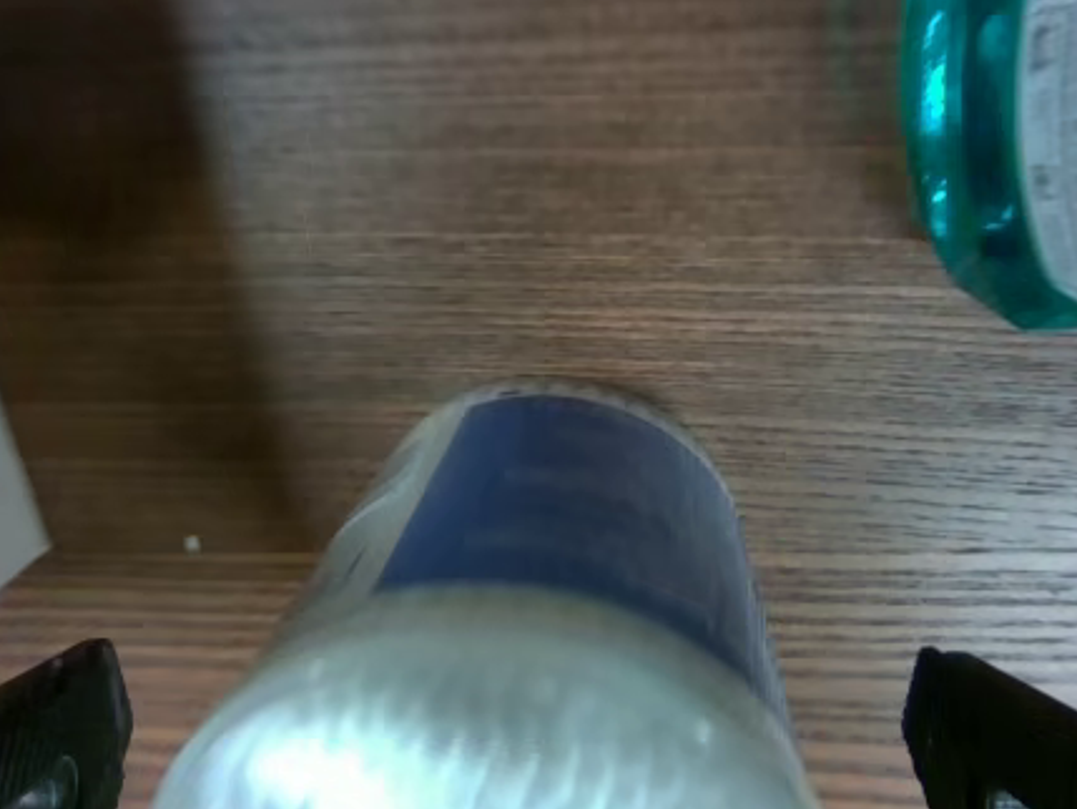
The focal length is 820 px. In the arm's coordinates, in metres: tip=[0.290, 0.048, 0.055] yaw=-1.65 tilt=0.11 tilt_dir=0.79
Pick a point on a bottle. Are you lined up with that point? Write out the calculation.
Bottle: pixel (513, 684)
Spot straight below the gripper: (568, 441)
Gap right in the picture ≈ -0.001 m
Gap up in the picture ≈ 0.012 m (as if seen from straight overhead; perspective puts the point's pixel below the landing spot)
Picture right, in the arm's axes = (cos(yaw), sin(yaw)) = (cos(-1.65), sin(-1.65)) = (-0.079, -0.997)
Picture up, in the arm's axes = (-sin(yaw), cos(yaw)) = (0.997, -0.079)
Move = gap right × picture right + gap up × picture up = -0.001 × (-0.079, -0.997) + 0.012 × (0.997, -0.079) = (0.012, 0.000) m
Target = tip + move = (0.290, 0.048) + (0.012, 0.000) = (0.302, 0.048) m
Length of the move = √(0.012² + 0.000²) = 0.012 m
Lined up (within 0.02 m)? 0.012 < 0.02, so yes
